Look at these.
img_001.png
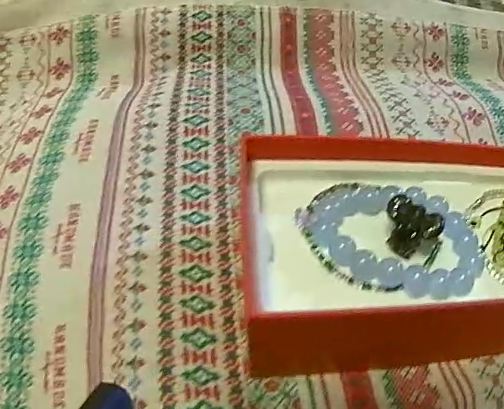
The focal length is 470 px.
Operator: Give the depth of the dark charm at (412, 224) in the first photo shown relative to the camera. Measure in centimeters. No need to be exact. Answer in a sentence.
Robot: Relative to the camera, the dark charm at (412, 224) in the first photo shown sits at a depth of 19 cm.
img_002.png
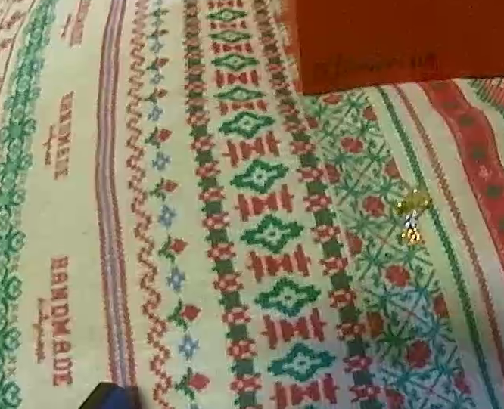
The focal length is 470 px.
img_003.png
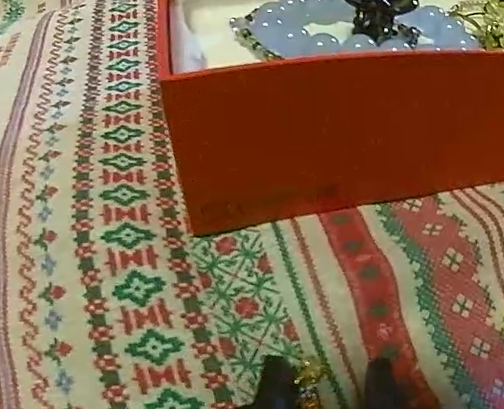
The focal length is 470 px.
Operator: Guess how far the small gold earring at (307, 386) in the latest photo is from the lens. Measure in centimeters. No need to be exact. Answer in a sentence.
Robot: The small gold earring at (307, 386) in the latest photo has a depth from the camera of 11 cm.
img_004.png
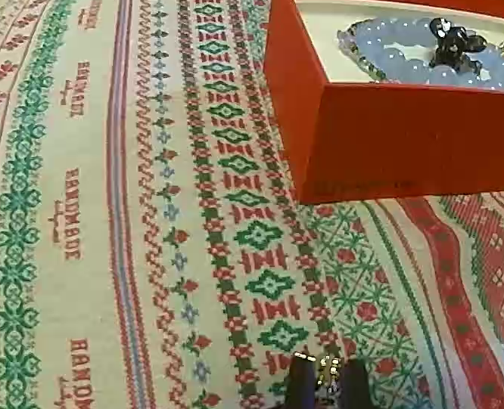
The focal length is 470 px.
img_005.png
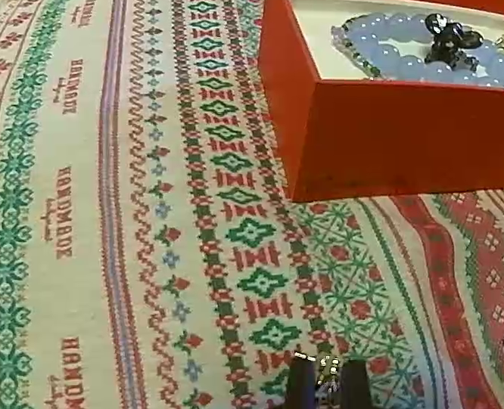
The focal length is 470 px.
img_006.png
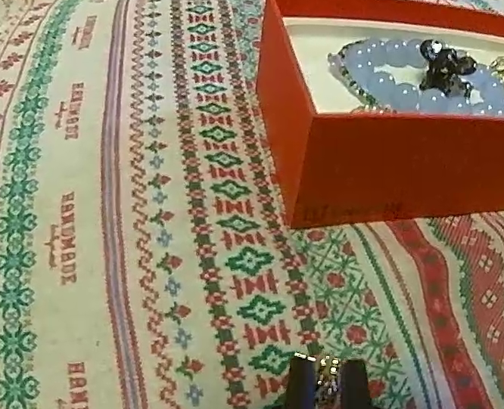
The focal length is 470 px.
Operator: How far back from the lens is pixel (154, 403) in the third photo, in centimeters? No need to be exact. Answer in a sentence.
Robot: Pixel (154, 403) in the third photo has a depth from the camera of 11 cm.
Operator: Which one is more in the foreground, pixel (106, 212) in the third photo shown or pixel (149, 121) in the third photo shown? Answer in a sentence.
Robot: Between pixel (106, 212) in the third photo shown and pixel (149, 121) in the third photo shown, the one closer to the camera is pixel (106, 212) in the third photo shown.
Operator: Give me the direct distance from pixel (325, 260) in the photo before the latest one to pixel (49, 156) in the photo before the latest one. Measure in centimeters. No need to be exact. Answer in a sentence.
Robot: The Euclidean distance from pixel (325, 260) in the photo before the latest one to pixel (49, 156) in the photo before the latest one measures 12 cm.
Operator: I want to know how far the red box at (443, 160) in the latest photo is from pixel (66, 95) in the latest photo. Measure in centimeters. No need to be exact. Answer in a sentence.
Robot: The straight-line distance between the red box at (443, 160) in the latest photo and pixel (66, 95) in the latest photo is 18 cm.
